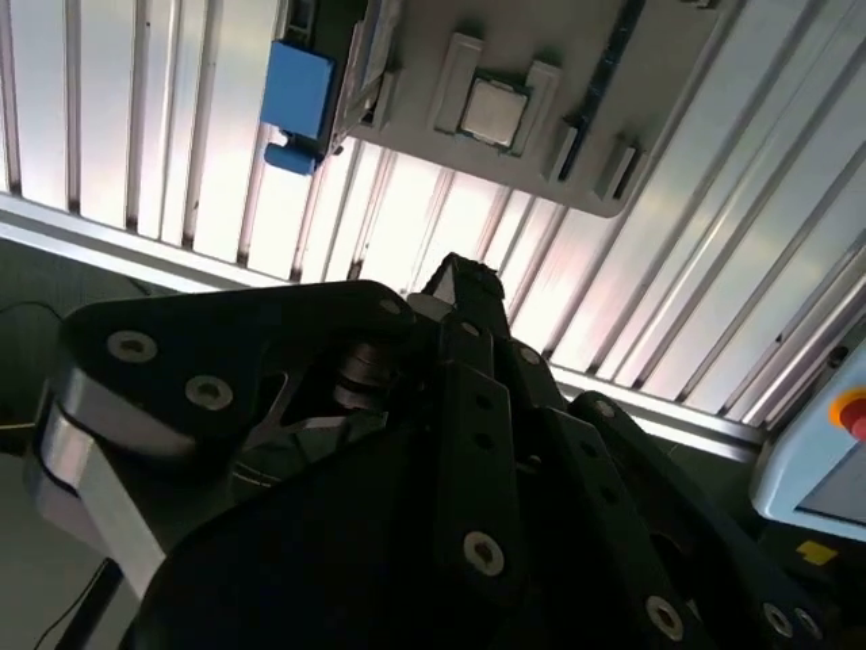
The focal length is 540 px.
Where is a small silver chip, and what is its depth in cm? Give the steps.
Pixel: (494, 107)
Endpoints: (482, 139), (503, 85)
Size in the image = sqrt((503 - 482)**2 + (139 - 85)**2) = 58 px
True size ~ 3.2 cm
Depth = focal length * true size / size in the image = 540 * 3.2 / 58 = 29.8 cm
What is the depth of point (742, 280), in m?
0.380
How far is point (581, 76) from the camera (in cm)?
30.9
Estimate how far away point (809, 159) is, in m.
0.335
